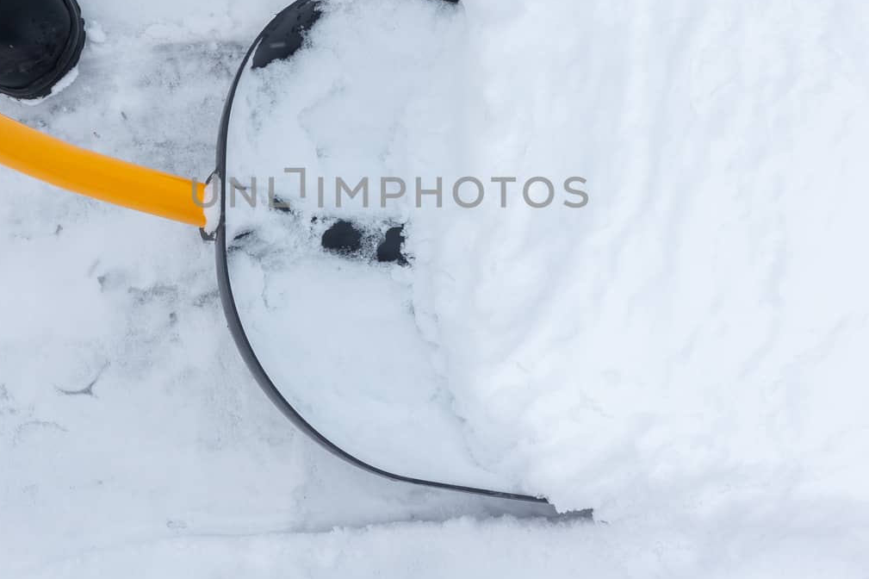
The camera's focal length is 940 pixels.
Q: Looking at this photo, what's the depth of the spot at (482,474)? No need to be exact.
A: 76 centimeters
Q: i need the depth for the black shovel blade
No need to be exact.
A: 78 centimeters
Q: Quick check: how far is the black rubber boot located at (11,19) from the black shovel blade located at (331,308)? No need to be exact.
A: 36 centimeters
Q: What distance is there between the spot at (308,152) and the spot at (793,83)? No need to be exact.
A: 38 centimeters
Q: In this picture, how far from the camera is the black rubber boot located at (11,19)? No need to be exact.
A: 79 centimeters
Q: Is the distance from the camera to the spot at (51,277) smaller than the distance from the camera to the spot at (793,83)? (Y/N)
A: N
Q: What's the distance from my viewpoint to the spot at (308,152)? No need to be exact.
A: 78 centimeters
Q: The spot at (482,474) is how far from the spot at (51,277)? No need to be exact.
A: 43 centimeters
